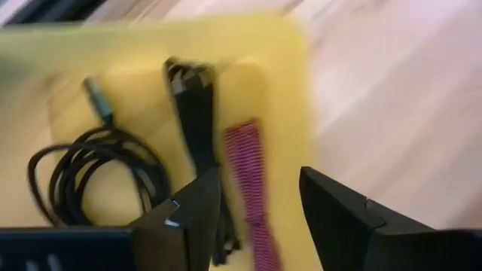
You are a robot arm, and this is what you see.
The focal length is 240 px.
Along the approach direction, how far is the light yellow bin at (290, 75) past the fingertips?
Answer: I'd say 3.9 inches.
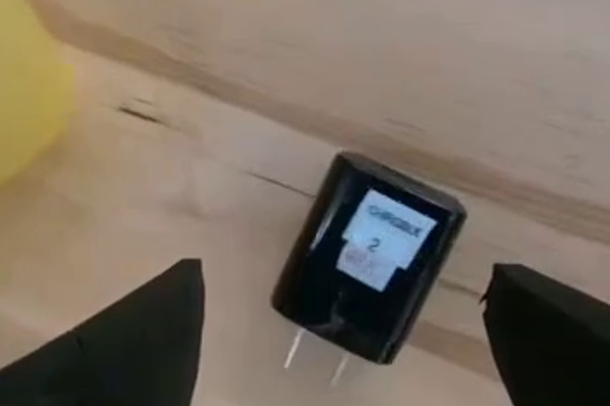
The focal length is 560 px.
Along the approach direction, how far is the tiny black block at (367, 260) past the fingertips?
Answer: I'd say 0.6 inches.
